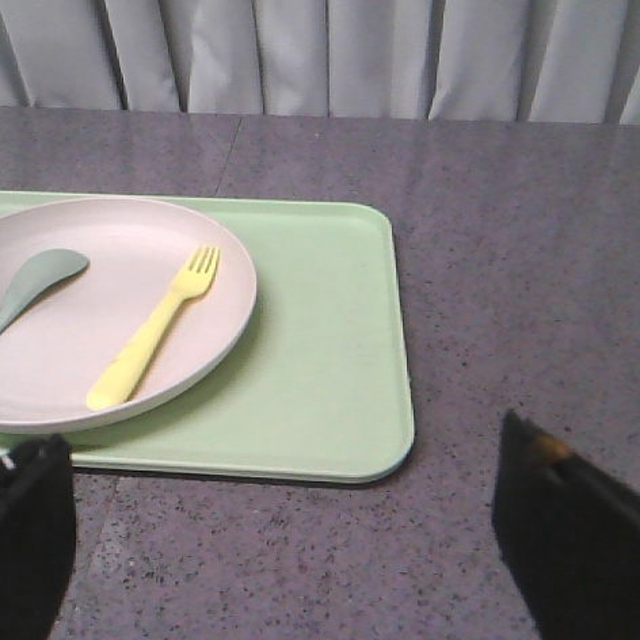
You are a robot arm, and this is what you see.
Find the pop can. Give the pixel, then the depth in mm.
Pop can not found
